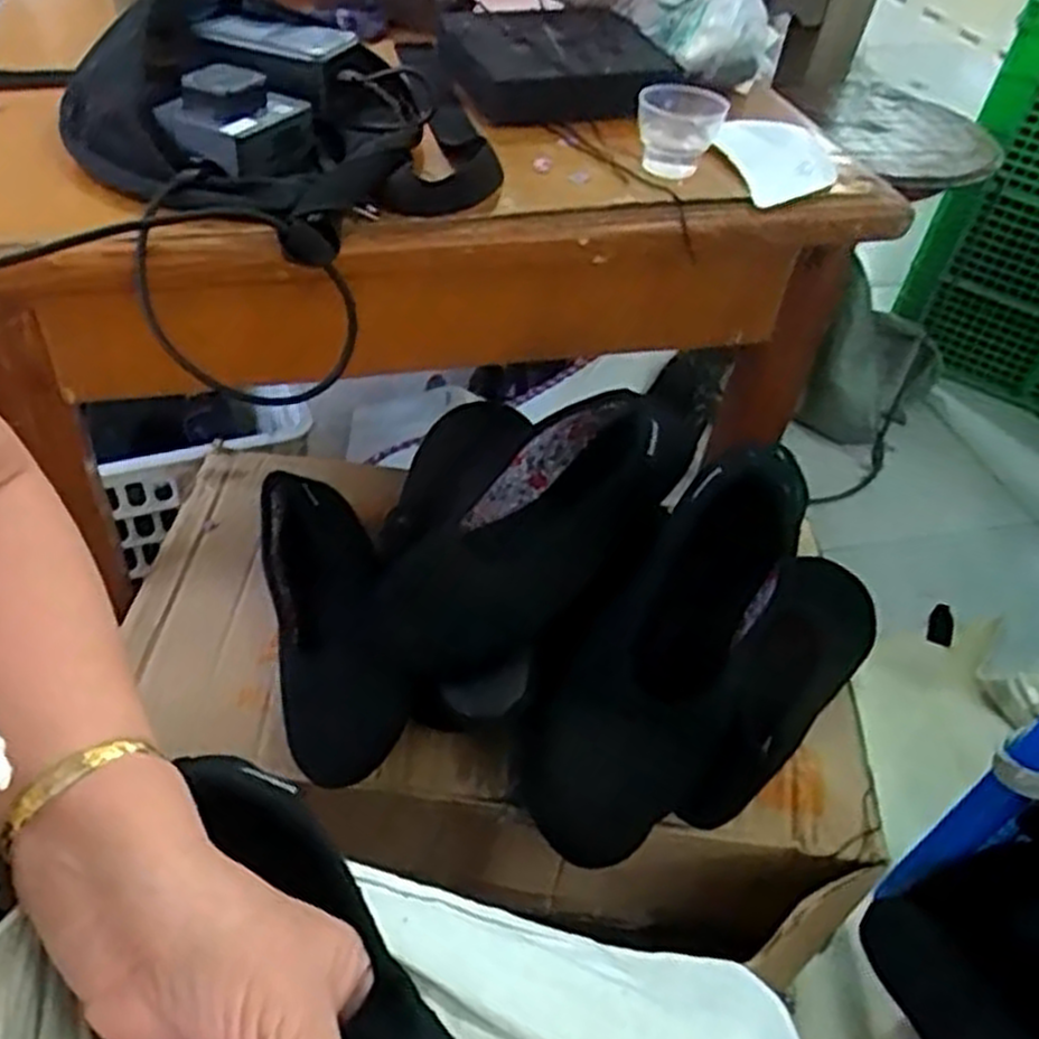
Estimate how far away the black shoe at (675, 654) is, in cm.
55.0
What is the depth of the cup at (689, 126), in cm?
58.1
